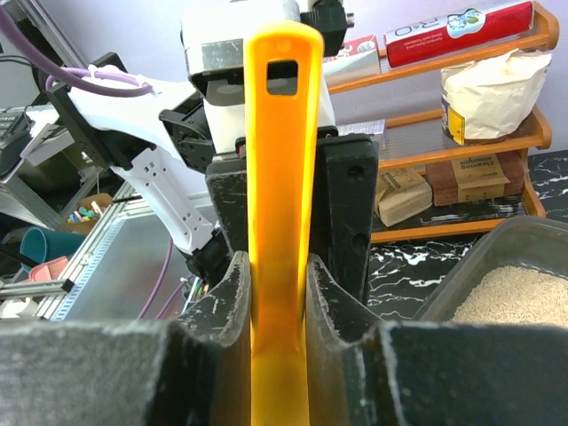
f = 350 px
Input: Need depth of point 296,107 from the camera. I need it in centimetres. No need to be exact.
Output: roughly 10 centimetres
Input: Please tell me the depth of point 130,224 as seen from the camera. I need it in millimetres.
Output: roughly 1011 millimetres
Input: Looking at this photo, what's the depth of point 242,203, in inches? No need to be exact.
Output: roughly 6 inches
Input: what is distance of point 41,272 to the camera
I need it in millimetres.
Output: roughly 1166 millimetres
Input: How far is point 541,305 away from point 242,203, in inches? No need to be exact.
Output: roughly 20 inches
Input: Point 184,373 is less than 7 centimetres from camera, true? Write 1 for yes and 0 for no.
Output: 1
